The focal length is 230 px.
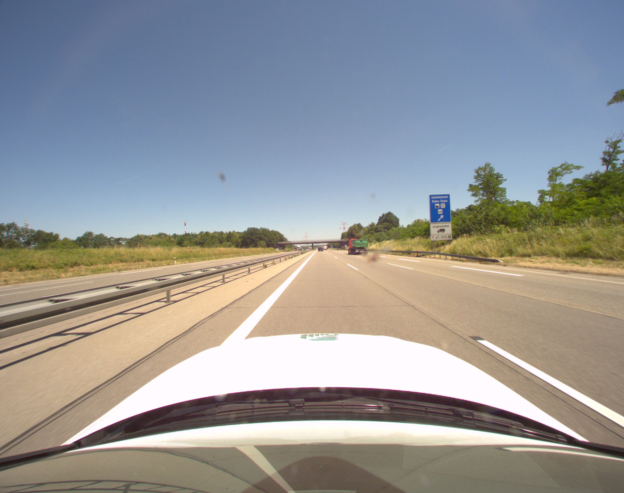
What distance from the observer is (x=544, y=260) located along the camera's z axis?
625 inches

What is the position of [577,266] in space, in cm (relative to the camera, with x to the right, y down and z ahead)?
(1487, 118, 1331)

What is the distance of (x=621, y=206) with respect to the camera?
17.4 meters

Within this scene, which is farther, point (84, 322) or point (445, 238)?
point (445, 238)

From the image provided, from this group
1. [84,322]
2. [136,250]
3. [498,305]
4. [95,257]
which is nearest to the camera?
[84,322]

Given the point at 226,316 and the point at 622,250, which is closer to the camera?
the point at 226,316

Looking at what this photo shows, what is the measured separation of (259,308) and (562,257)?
19841mm

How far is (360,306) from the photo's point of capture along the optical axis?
6.02 m

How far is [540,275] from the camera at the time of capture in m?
11.8

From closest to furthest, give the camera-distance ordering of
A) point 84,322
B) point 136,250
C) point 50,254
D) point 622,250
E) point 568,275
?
point 84,322 < point 568,275 < point 622,250 < point 50,254 < point 136,250

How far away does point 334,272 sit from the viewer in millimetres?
14268

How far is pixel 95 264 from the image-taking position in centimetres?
2598

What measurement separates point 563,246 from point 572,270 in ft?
14.3

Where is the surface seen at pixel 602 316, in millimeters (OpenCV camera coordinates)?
(5968, 1471, 4861)

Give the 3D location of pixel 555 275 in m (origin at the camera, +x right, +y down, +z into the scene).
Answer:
(11.75, 1.48, 11.50)

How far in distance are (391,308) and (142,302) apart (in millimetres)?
7164

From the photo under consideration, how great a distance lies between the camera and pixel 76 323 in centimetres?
508

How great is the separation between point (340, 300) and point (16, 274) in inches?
1086

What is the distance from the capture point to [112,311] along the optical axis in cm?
603

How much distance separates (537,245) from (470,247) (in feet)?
28.3

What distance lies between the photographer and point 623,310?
5.31m

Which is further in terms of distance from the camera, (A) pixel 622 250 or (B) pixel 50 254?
(B) pixel 50 254

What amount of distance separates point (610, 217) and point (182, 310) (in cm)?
3491
